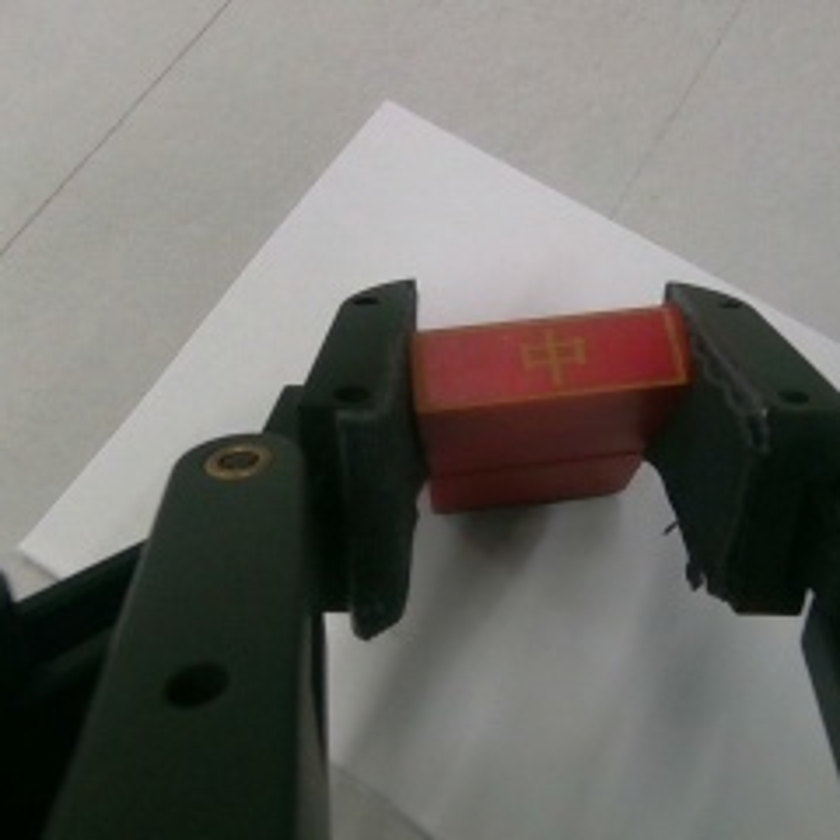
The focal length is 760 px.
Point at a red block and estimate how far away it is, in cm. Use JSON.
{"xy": [544, 393], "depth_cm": 9.3}
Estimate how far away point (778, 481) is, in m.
0.08
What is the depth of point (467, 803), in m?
0.11
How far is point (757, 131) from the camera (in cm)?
15.3
